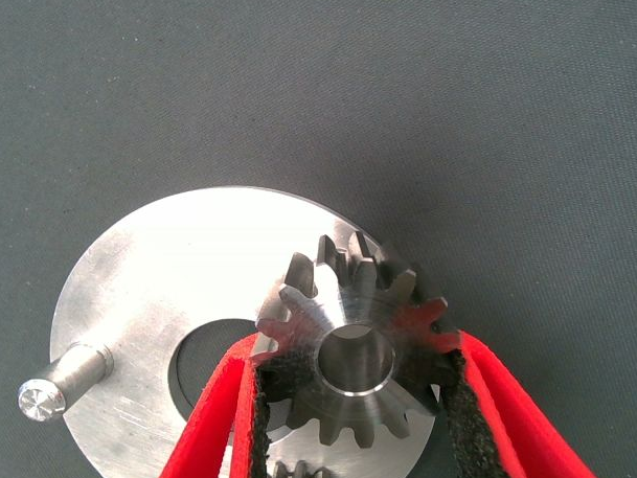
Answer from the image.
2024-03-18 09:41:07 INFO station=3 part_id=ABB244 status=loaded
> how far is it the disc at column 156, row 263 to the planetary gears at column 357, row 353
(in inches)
about 3 inches
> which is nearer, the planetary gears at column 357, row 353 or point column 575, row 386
the planetary gears at column 357, row 353
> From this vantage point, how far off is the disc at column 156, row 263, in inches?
about 5 inches
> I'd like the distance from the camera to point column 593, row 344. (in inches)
about 5 inches
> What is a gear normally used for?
It passes rotation and torque to another part through its meshing teeth.
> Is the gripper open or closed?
It is partly closed, with its fingers around a toothed metal part.
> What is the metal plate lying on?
A dark grey fabric-like surface
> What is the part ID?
ABB244
